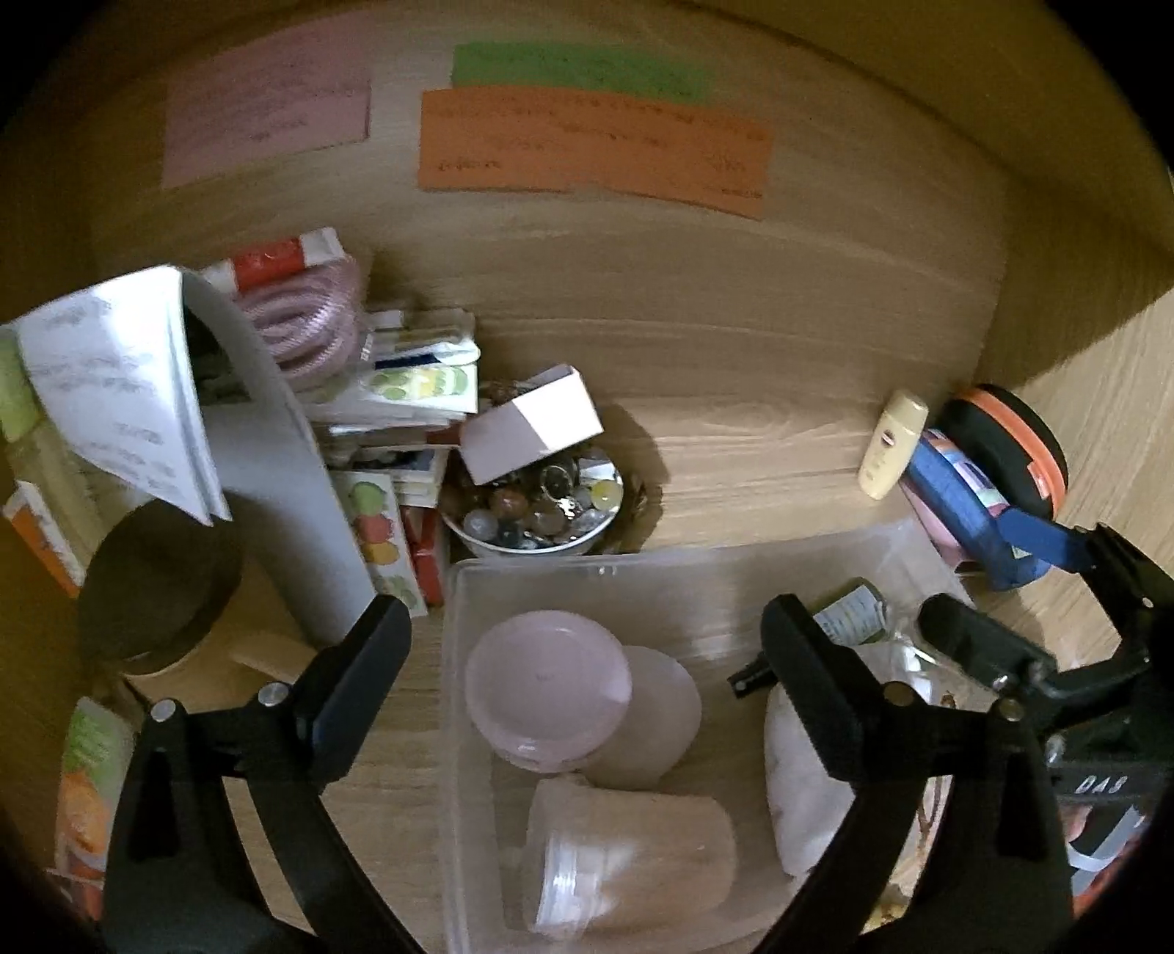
Suppose the blue pouch stays put and the pink-lidded jar gets nudged toward it. Seen from the camera, does the pink-lidded jar slide right or left?
Answer: Right.
Would the centre of the photo get closer to the white folder if the white folder were nudged slightly rightward?
Answer: Yes.
If a photographer sorted just the pink-lidded jar and the cream bottle seen at (892, 448) into near and far layers, would the pink-lidded jar go in the foreground or the background?
Answer: The foreground.
Using only one horizontal arrow key, which one, left or right, walks a crosshair from the cream bottle seen at (892, 448) onto the white folder?
Answer: Left.
If a radar at the camera scanned the scene, which of the white folder or the cream bottle seen at (892, 448) would give the longer echo delay?
Answer: The cream bottle.
After exchanging the positions of the blue pouch and the white folder, would the camera see the white folder as the nearer of the two?
Answer: No.
